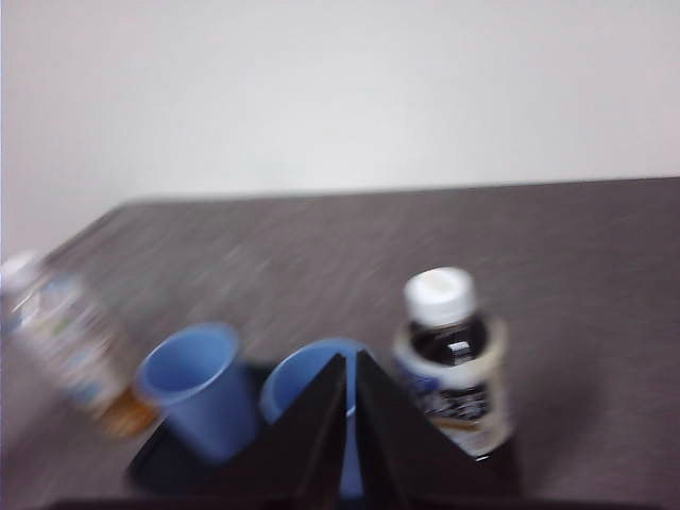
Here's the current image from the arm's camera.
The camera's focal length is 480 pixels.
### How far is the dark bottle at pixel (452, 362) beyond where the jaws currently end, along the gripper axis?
Close to 0.106 m.

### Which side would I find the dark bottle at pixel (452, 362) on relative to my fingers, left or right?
For the dark bottle at pixel (452, 362), it's right.

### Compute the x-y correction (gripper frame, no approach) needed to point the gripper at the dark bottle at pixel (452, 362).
The gripper should go 0.053 m right and 0.070 m down.

